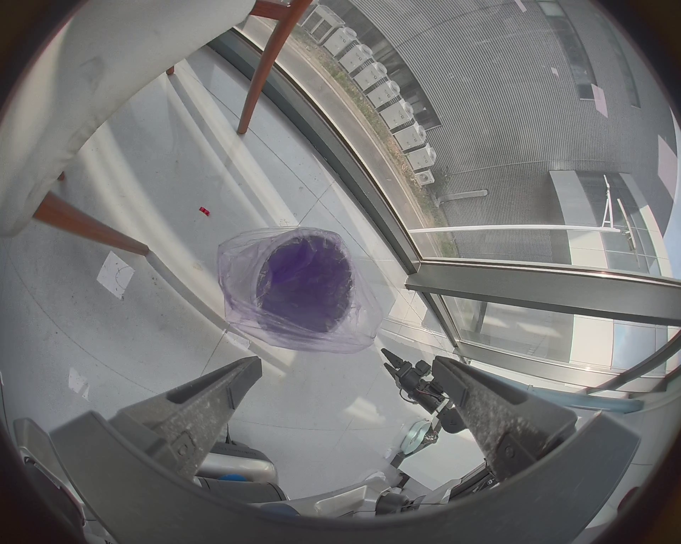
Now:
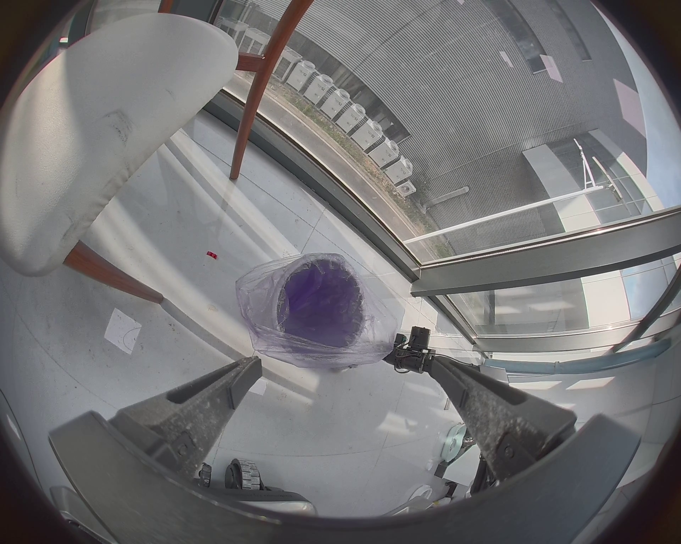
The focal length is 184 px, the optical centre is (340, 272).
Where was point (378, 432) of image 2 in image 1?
[345, 414]
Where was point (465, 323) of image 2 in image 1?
[452, 325]
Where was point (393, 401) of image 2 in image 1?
[365, 387]
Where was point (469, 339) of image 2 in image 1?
[451, 341]
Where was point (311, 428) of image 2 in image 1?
[280, 400]
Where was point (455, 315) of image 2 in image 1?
[444, 315]
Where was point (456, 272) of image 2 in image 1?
[455, 274]
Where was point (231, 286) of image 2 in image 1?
[220, 246]
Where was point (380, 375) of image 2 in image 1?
[357, 360]
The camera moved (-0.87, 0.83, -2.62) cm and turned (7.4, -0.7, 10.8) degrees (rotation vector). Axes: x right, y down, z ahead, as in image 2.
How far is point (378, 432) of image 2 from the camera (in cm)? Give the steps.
In image 1: (345, 414)
Lens distortion: too large to triangulate
Depth by eye: about 69.9 cm
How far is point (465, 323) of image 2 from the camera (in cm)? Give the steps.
In image 1: (452, 325)
Lens distortion: too large to triangulate
Depth by eye: about 130.3 cm
